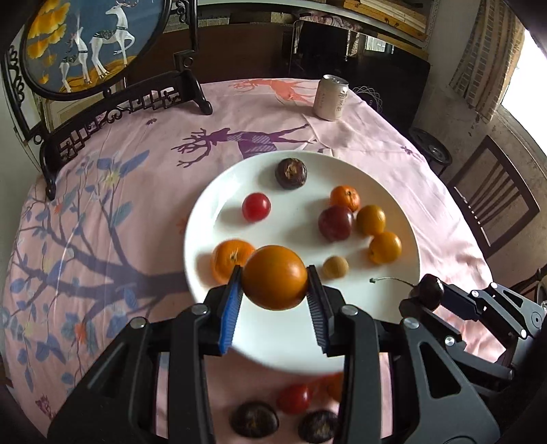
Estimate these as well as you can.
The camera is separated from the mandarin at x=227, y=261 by 17 cm.
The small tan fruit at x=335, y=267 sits 19 cm from the camera.
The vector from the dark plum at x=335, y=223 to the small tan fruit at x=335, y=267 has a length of 5 cm.
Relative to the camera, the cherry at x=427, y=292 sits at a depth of 11 cm.
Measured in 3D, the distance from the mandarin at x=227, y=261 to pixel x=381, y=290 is 17 cm.
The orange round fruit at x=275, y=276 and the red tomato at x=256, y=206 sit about 12 cm from each other.
